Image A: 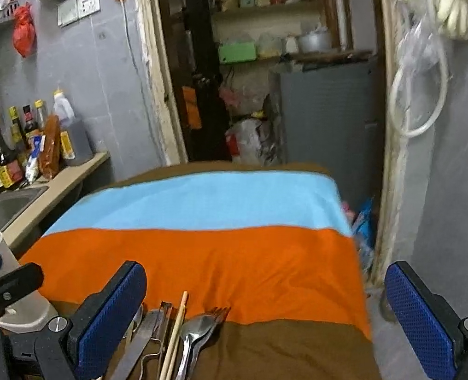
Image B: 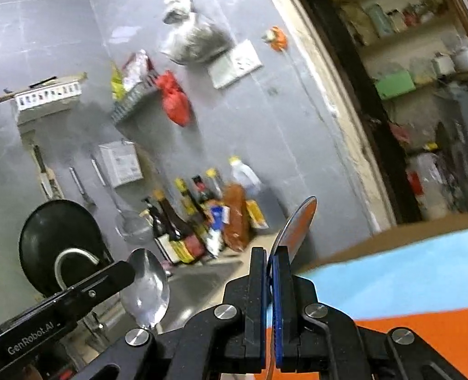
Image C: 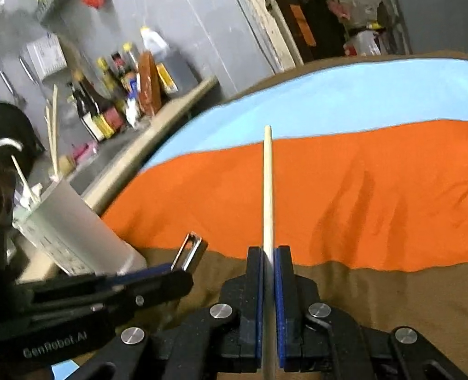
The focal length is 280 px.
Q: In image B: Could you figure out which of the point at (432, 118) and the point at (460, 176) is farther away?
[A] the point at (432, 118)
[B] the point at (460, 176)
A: A
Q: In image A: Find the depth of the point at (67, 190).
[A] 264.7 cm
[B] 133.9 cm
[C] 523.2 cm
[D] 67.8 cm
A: D
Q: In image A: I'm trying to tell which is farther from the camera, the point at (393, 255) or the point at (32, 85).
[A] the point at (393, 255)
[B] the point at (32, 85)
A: A
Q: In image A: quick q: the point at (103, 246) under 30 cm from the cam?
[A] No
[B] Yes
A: A
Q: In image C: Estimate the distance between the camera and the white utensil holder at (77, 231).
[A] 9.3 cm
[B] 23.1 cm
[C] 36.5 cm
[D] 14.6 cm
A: B
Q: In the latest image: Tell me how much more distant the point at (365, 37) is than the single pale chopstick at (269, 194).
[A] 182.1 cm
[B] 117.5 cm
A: B
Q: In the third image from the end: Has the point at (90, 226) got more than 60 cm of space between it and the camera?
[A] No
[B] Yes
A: A
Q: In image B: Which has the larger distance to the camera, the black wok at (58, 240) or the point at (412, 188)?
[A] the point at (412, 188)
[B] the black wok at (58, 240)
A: A
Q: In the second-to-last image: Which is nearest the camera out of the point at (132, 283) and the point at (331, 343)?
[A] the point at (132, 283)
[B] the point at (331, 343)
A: B
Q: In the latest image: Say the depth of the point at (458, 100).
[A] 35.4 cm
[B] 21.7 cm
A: B
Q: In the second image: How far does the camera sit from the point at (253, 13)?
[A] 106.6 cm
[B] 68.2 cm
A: B
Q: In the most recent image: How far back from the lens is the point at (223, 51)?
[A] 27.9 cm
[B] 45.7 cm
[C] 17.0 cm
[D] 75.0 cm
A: D
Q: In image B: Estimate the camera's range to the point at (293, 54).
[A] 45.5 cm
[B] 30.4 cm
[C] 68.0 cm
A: C
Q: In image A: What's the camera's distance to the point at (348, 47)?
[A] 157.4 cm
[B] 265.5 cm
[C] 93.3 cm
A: A
